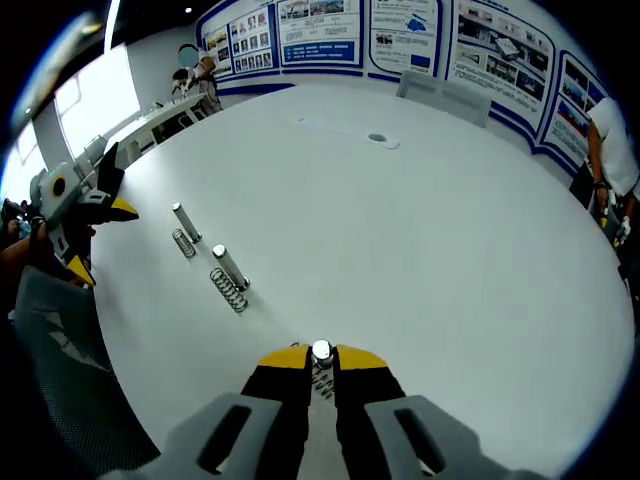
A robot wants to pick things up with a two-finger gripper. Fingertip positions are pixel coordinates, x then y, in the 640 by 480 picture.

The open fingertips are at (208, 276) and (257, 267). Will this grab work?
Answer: Yes

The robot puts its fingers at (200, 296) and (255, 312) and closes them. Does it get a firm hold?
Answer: No

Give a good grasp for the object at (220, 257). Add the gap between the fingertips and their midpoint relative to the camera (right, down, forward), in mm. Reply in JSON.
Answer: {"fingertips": [[210, 270], [256, 270]], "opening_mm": 47, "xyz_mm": [-82, 21, 175]}

